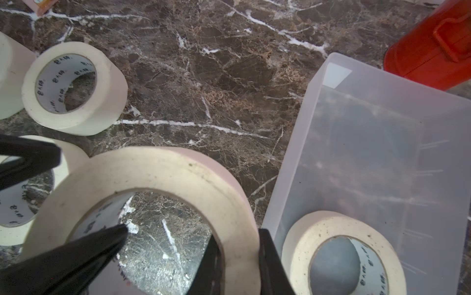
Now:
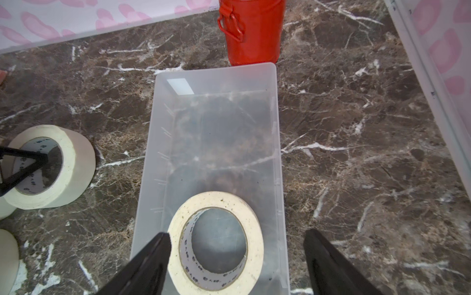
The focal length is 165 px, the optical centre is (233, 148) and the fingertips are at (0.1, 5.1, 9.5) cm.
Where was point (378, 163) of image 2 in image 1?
out of view
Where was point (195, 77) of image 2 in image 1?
[362, 73]
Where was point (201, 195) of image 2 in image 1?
[345, 219]
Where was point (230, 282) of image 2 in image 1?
out of view
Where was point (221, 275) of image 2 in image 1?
out of view
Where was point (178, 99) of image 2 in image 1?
[320, 88]
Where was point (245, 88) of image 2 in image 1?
[397, 109]
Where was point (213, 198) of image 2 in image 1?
[359, 229]
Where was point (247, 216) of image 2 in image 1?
[395, 267]
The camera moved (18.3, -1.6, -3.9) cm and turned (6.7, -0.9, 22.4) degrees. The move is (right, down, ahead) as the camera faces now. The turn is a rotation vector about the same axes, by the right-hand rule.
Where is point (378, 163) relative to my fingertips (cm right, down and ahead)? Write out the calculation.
Match in image 1: out of view, so can't triangulate
Depth by eye ≈ 22.7 cm
Right of the camera = (x - centre x) × depth / focal length = (378 - 233) × 22.7 / 165 = 19.9 cm
Down from the camera = (y - centre y) × depth / focal length = (163 - 148) × 22.7 / 165 = 2.1 cm
From the fingertips = (right, down, depth) - fingertips = (19.9, 2.1, 22.7) - (0.1, 5.1, 9.5) = (19.8, -3.0, 13.2) cm
Would the fingertips close on that exact spot? no
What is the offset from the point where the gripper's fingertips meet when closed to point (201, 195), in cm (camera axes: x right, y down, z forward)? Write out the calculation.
Match in image 1: (345, 219)
Lens distortion: small
Corrected for the turn = (345, 219) rotated by (-6.7, 0.9, -22.4) degrees = (377, 191)
Shift in x = 377 - 201 = 176 px
Pixels from centre = 377 - 233 = 144 px
Depth = (focal length × move right - pixels from centre × move ahead) / shift = (165 × 18.3 - 144 × (-3.9)) / 176 = (3019.5 - (-561.6)) / 176 = 3581.1 / 176 = 20.3 cm
Right of the camera ≈ -3.9 cm
Down from the camera ≈ 5.4 cm
From the fingertips = (right, down, depth) - fingertips = (-3.9, 5.4, 20.3) - (0.1, 5.1, 9.5) = (-4.0, 0.3, 10.8) cm
Would the fingertips close on that exact spot? no
